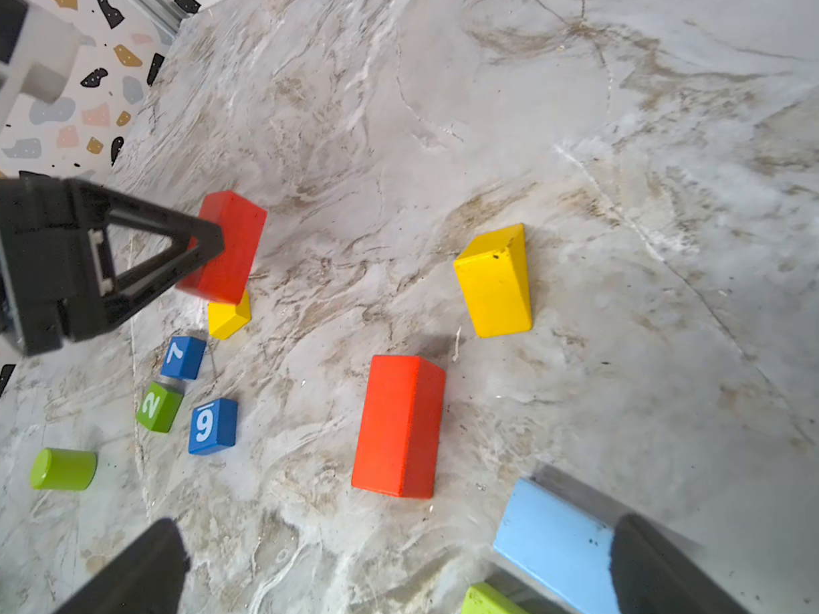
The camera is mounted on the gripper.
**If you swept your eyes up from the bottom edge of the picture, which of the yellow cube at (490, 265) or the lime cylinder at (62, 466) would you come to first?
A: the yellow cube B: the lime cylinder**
B

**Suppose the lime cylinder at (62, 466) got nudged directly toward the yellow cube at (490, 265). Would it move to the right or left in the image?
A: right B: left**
A

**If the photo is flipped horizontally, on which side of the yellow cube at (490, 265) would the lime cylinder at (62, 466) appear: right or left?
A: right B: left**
A

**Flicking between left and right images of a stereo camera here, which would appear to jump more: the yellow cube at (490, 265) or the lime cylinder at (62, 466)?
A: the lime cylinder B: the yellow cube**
B

